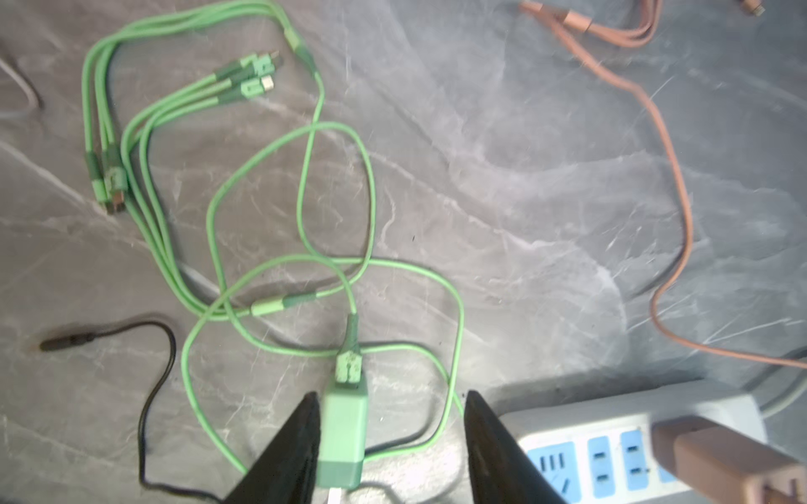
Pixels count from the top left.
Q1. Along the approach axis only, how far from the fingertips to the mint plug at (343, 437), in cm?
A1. 3.1cm

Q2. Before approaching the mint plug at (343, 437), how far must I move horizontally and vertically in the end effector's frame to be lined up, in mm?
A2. left: 28mm, down: 67mm

